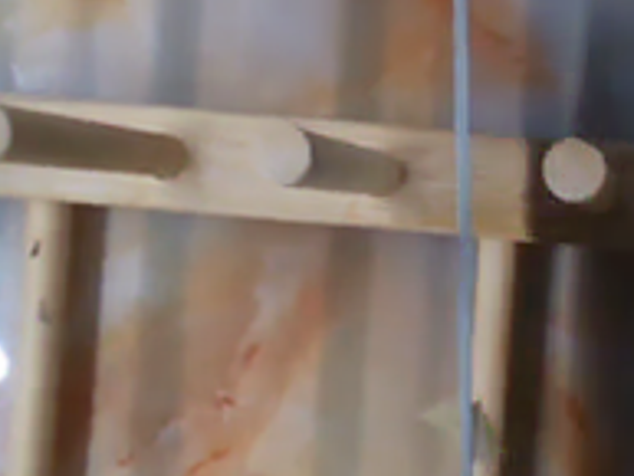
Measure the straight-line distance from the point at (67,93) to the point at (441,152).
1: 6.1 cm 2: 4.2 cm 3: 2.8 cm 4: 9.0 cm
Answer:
4
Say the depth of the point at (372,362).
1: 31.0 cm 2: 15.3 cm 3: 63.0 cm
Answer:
1
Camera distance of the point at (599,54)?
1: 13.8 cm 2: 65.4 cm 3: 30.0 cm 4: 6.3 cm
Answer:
3
